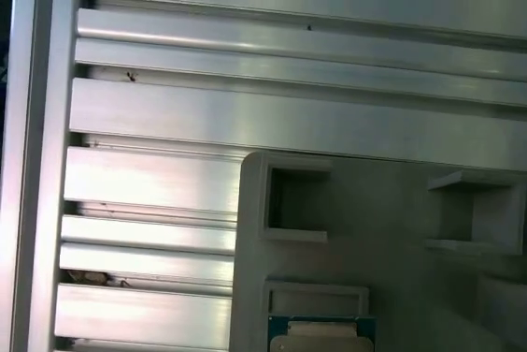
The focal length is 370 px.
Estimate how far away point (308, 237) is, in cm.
17.2
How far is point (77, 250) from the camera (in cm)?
21.4
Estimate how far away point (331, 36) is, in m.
0.215
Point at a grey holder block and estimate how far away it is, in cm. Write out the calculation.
Location: (482, 203)
Edge pixels: (441, 209), (523, 216)
Span in pixels = √((523 - 441)² + (216 - 209)²) = 82 px
True span ≈ 4.5 cm
Distance from the camera = focal length × true span / span in pixels = 370 × 4.5 / 82 = 20.3 cm
